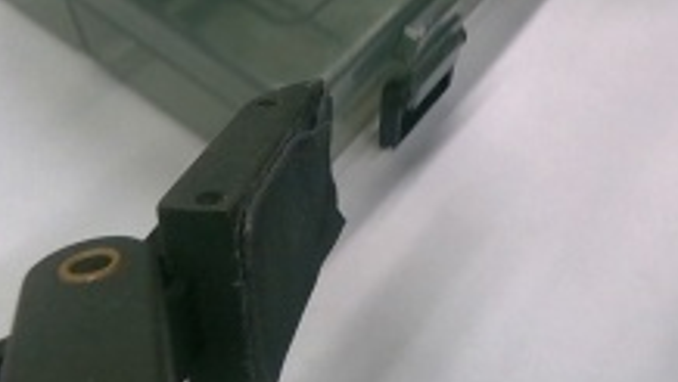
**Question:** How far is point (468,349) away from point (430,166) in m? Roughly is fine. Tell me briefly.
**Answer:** The distance of point (468,349) from point (430,166) is about 0.05 meters.

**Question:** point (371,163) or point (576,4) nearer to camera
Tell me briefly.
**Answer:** Of point (371,163) and point (576,4), the shallower in depth is point (371,163).

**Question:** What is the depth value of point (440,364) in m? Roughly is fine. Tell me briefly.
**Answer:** Relative to the camera, point (440,364) sits at a depth of 0.15 meters.

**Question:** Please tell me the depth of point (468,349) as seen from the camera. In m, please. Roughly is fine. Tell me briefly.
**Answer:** The z-distance from the camera to point (468,349) is 0.15 meters.

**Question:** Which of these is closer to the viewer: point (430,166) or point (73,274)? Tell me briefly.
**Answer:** Of point (73,274) and point (430,166), the one nearer the lens is point (73,274).

